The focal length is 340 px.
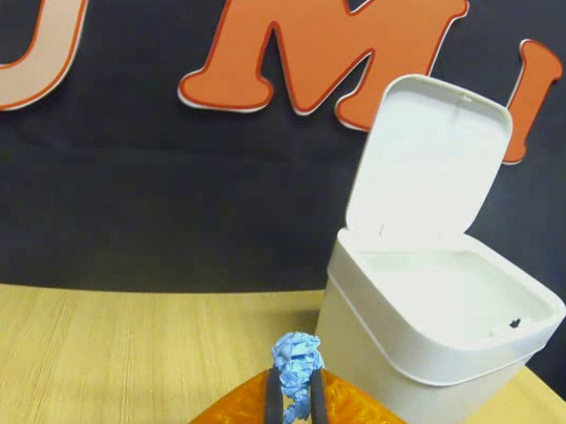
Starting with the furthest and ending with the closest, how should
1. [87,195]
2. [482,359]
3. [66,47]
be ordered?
1. [87,195]
2. [66,47]
3. [482,359]

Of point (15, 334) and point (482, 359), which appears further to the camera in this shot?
point (15, 334)

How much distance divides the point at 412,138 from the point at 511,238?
521mm

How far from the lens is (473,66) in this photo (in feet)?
1.363

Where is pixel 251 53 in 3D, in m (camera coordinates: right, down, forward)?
(-0.038, -0.211, 0.352)

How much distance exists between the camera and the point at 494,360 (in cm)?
19.8

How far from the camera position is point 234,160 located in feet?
1.424

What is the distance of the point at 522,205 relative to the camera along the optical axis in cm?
58.2

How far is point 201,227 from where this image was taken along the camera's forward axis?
1.596 ft

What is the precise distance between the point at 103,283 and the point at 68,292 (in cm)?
9.4

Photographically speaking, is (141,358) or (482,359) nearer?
(482,359)

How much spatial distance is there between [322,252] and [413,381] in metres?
0.369

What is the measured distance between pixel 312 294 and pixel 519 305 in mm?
436

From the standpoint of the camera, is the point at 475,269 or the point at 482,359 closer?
the point at 482,359

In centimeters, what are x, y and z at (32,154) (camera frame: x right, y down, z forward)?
(-32.9, -9.1, 34.6)

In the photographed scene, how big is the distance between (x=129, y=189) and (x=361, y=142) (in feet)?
1.077

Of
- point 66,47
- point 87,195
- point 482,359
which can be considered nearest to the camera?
point 482,359

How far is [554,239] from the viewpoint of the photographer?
643 mm

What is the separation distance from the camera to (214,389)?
40.3 cm

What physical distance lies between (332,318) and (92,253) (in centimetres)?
37.9

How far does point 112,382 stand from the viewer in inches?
14.57

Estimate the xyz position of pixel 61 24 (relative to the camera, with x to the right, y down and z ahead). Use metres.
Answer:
(-0.255, -0.249, 0.264)

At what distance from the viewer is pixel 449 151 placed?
316 mm
